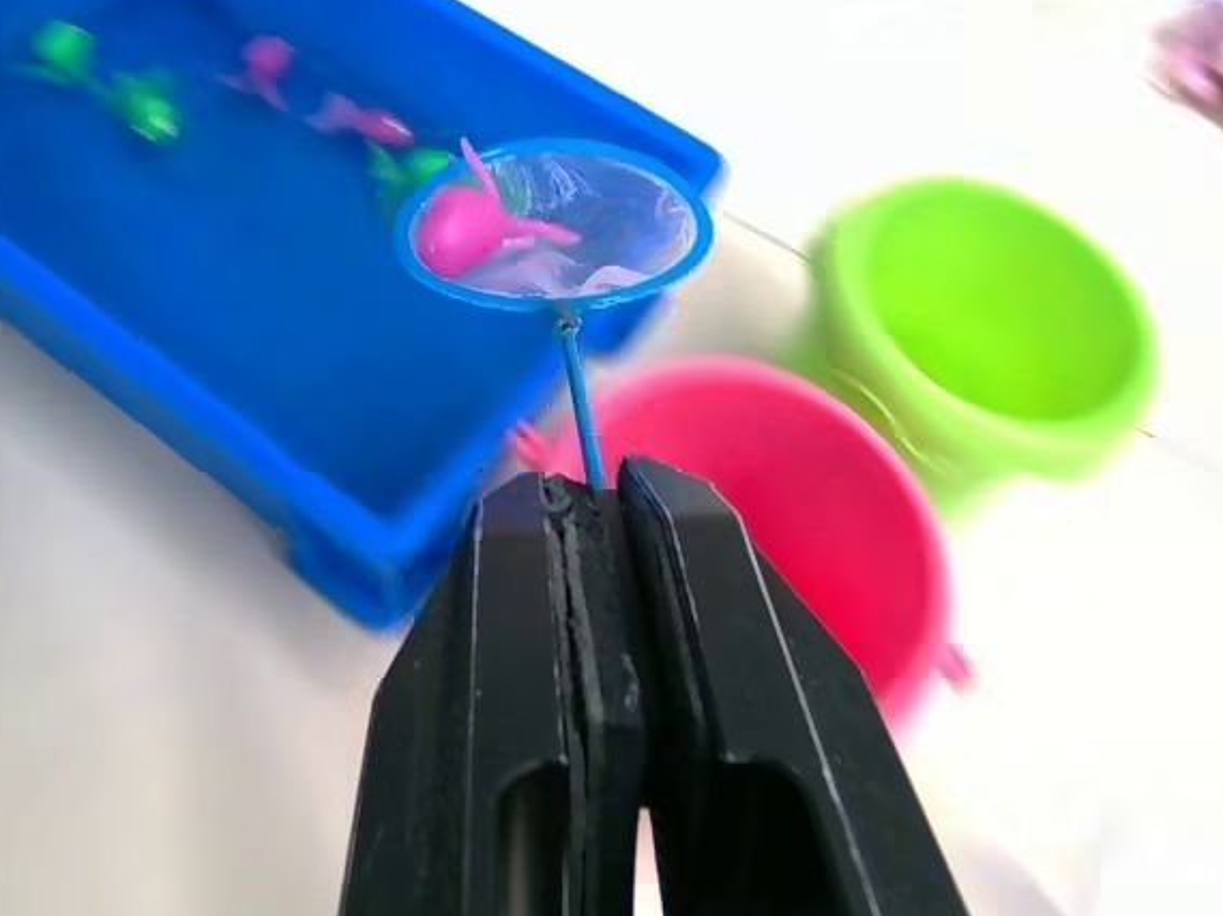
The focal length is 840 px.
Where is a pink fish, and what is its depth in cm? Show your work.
Pixel: (340, 114)
Opposite edges: (321, 109), (412, 142)
Apparent size = sqrt((412 - 321)^2 + (142 - 109)^2) = 97 px
Actual size ≈ 4.1 cm
Depth = focal length * actual size / apparent size = 840 * 4.1 / 97 = 35.5 cm
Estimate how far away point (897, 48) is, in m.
0.512
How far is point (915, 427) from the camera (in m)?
0.255
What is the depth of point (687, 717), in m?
0.061
